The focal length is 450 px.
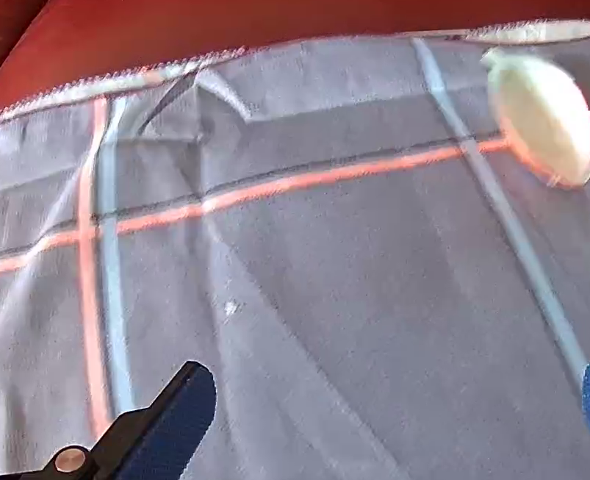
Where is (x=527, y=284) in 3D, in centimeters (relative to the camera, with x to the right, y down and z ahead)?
(8.7, 1.7, 15.4)

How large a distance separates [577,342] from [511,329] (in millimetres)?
27

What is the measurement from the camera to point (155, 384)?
0.148m

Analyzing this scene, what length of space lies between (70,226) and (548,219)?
0.671 feet

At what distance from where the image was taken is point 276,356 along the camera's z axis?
151mm

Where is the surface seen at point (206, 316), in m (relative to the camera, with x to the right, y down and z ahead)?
(-0.032, 0.027, 0.159)

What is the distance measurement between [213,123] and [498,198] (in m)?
0.130

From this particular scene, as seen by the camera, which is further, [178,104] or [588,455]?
[178,104]

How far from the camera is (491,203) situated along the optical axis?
0.567ft

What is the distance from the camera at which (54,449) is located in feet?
0.450

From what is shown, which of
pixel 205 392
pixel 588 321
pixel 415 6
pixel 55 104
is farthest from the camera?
pixel 415 6

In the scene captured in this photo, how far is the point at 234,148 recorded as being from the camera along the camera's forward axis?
7.67 inches

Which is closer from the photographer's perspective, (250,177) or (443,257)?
(443,257)

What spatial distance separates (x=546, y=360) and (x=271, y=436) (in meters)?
0.100

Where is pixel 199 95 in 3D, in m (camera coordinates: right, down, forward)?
(-0.048, -0.068, 0.207)

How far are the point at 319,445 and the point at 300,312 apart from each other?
0.153ft

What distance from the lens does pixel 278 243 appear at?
0.171 metres

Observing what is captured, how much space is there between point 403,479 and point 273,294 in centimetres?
7.7

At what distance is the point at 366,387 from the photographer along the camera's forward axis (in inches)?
5.62

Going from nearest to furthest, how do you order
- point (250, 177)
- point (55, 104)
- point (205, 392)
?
point (205, 392) < point (250, 177) < point (55, 104)

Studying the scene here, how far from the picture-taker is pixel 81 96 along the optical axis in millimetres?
215

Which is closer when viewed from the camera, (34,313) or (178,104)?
(34,313)

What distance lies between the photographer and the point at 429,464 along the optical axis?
5.03 inches
